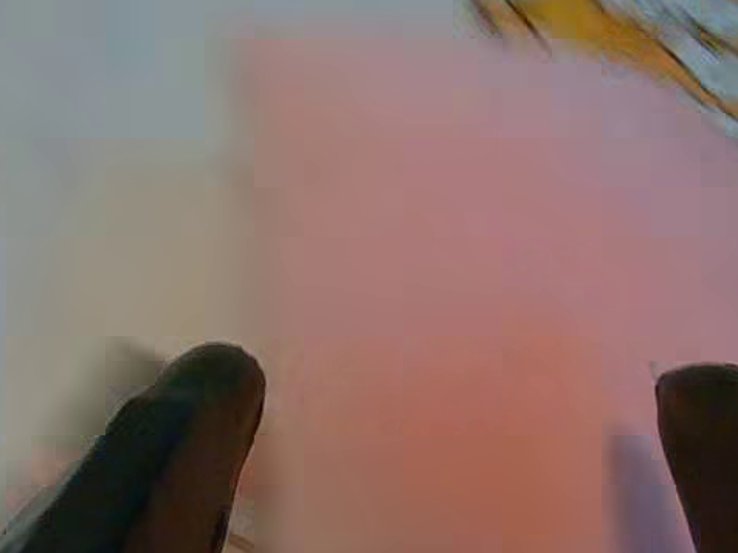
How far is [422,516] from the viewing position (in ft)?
0.387

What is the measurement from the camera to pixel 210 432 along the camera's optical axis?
8.1cm

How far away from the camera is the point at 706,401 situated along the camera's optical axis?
0.282ft

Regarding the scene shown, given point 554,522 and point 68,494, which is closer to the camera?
point 68,494

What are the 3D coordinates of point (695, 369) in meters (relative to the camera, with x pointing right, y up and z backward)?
(0.054, -0.015, -0.100)

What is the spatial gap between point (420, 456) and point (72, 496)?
7.6cm

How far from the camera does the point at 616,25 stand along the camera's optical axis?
536 mm

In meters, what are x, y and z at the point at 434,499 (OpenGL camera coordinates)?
(0.013, -0.043, -0.120)

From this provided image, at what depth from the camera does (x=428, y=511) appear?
0.389ft

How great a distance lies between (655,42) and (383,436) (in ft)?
1.704

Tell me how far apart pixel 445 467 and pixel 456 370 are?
0.023m

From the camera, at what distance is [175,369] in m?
0.091

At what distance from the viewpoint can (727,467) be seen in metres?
0.079

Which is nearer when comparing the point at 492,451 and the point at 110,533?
the point at 110,533

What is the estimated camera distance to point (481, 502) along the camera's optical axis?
118 mm

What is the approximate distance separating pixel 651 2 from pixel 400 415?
593 mm

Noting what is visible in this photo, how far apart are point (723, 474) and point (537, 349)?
2.47 inches

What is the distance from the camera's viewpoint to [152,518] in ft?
0.214

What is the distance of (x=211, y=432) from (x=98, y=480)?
0.060ft

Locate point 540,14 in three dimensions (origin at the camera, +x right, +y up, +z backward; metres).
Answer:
(0.142, 0.216, -0.526)

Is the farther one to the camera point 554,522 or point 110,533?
point 554,522
